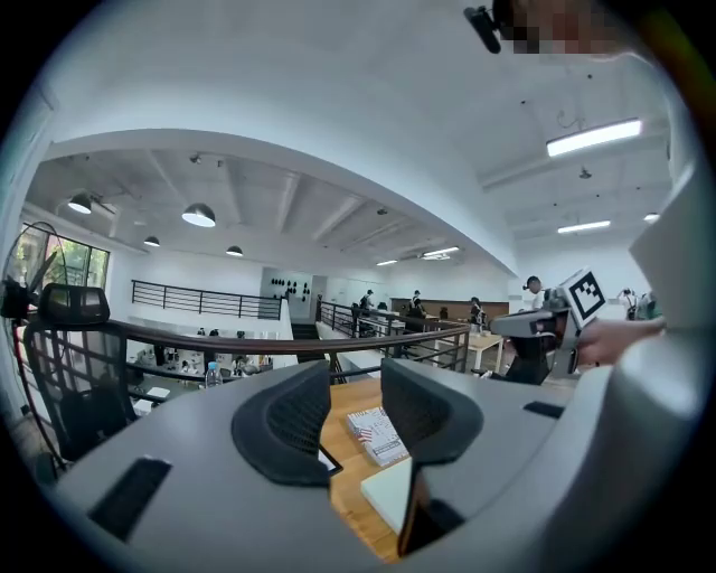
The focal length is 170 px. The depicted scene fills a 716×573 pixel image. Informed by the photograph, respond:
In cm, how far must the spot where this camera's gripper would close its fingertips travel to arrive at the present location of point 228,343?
96.2

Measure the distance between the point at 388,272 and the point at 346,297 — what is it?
251.8 centimetres

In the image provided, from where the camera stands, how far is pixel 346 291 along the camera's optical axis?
7855 mm

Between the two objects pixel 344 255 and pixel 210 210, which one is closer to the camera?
pixel 210 210

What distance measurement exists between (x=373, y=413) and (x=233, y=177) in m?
4.809

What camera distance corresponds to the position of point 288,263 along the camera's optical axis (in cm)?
660.3

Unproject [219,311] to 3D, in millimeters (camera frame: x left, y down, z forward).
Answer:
(5056, 1163, 5261)

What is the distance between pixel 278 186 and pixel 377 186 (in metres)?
3.592

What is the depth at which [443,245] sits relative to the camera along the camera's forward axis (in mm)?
5668

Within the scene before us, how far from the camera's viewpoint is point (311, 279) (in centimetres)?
772.0

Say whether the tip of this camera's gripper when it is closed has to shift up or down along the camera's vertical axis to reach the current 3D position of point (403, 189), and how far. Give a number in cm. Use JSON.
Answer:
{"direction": "up", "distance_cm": 86.2}

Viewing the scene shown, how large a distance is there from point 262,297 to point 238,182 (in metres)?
4.380

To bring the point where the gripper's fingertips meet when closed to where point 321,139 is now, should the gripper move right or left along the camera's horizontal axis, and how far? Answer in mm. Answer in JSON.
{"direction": "left", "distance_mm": 248}

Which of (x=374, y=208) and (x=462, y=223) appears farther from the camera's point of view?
(x=374, y=208)

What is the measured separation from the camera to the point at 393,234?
5.474m

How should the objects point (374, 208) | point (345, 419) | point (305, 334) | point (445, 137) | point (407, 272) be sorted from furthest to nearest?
point (407, 272), point (305, 334), point (374, 208), point (445, 137), point (345, 419)

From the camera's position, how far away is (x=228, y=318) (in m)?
5.319

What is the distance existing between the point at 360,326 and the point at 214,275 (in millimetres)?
5610

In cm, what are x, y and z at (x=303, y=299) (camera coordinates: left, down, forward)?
(235.3, 85.7, 749.7)

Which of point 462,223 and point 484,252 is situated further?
point 484,252

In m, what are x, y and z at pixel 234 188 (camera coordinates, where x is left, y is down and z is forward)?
(3.047, -2.330, 3.405)

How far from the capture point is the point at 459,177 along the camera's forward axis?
207.0 cm

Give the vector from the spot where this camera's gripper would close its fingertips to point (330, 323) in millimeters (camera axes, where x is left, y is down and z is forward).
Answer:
(977, 1658, 6374)

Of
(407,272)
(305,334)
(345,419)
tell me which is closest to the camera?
(345,419)

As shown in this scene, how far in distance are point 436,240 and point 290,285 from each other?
243.99 inches

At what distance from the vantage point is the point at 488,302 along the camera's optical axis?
15.106 ft

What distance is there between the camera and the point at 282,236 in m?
6.398
